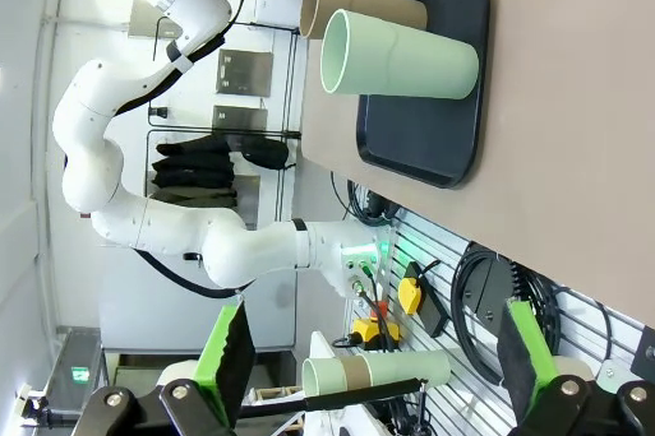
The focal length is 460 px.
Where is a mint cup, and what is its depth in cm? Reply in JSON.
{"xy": [374, 56], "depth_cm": 43.5}
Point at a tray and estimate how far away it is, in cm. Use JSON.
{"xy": [421, 139], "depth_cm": 61.0}
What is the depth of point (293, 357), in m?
4.45
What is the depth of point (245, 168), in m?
4.38
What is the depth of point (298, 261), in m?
1.02
